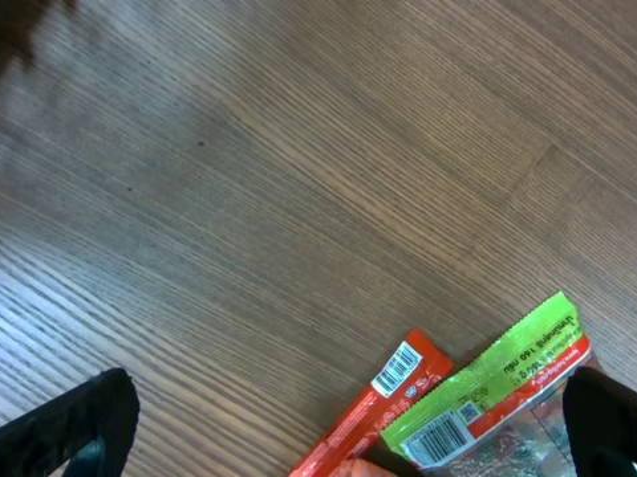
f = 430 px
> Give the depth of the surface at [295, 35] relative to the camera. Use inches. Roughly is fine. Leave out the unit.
9
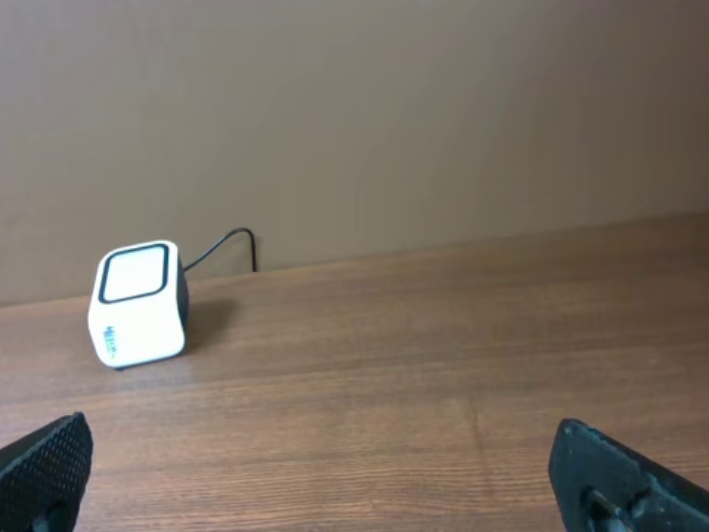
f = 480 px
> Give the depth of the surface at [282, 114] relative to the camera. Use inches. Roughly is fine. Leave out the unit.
22
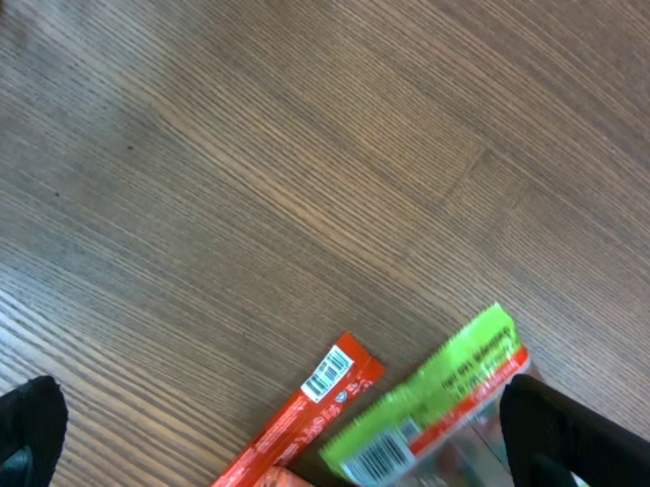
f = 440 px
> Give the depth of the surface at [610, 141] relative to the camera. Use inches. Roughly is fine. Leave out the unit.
11
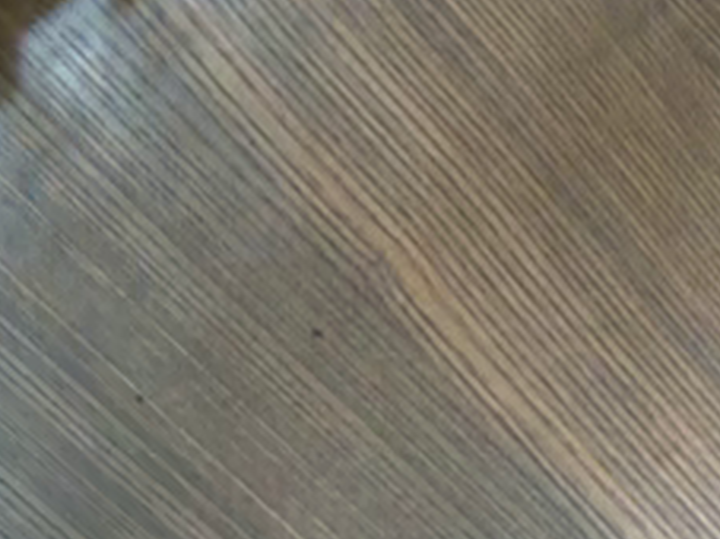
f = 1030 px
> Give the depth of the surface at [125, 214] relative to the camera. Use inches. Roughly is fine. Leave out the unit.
10
